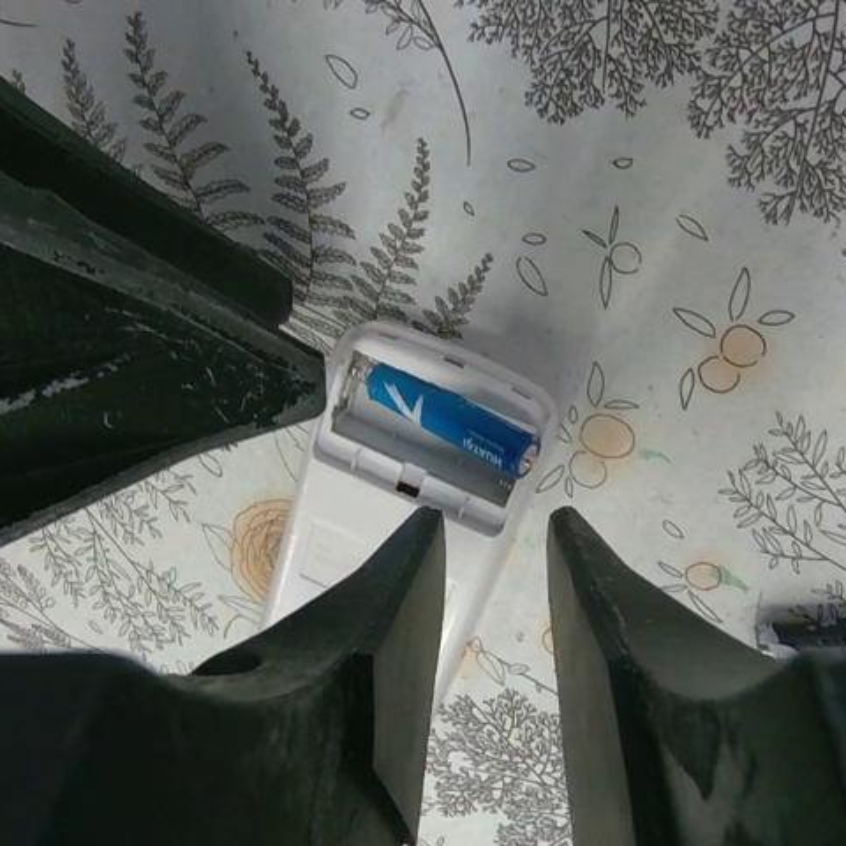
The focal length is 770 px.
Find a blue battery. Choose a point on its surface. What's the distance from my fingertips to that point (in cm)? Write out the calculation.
Where the fingertips would meet: at (494, 525), depth ≈ 14.9 cm
Blue battery: at (443, 413), depth ≈ 16.6 cm
Ahead = object depth - fingertip depth = 16.6 - 14.9 = 1.7 cm
Right of the fingertips ≈ -1.1 cm
Down from the fingertips ≈ -2.2 cm
Total distance = sqrt(ahead^2 + right^2 + down^2) = sqrt(1.7^2 + (-1.1)^2 + (-2.2)^2) = 3.0 cm
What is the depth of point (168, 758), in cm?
3.6
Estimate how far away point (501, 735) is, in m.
0.223
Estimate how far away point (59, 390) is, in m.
0.129
